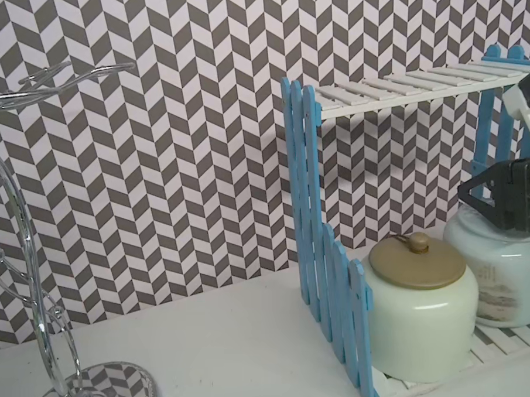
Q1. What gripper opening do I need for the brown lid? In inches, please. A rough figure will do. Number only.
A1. 2

